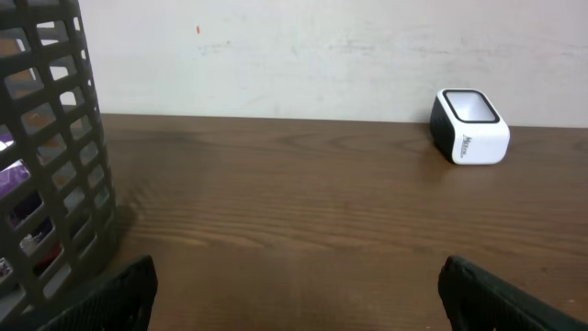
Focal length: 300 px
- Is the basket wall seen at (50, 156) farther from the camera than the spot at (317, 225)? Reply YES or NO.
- NO
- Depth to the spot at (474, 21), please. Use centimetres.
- 50.8 cm
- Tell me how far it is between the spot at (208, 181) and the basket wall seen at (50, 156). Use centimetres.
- 22.1 cm
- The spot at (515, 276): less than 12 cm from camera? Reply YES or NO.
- NO
